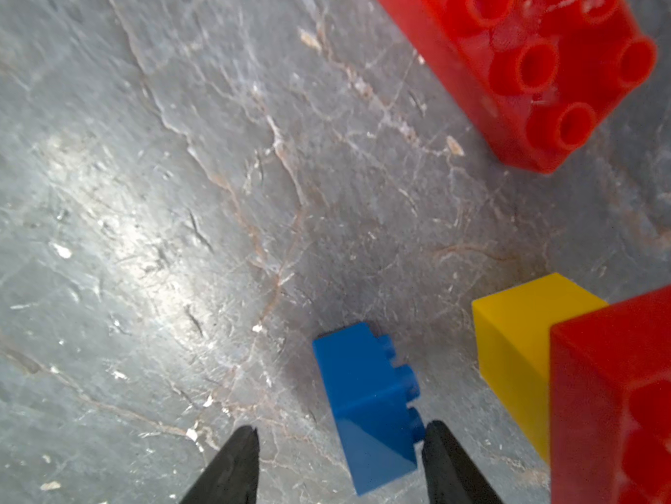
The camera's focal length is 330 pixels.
fingers to the yellow brick at pixel (x=515, y=315) forward along the gripper's pointing direction: 23 millimeters
finger-to-small square blue plastic brick at pixel (x=371, y=389) gap: 22 millimeters
the yellow brick at pixel (x=515, y=315) lateral offset from jaws: right by 54 millimeters
the red rectangular plastic brick at pixel (x=538, y=54) along-axis offset from fingertips: 18 millimeters
Camera frame vertical offset sign from the gripper axis for the yellow brick at pixel (x=515, y=315): up
the red rectangular plastic brick at pixel (x=538, y=54) in-plane gripper correction: right by 41 millimeters and up by 94 millimeters
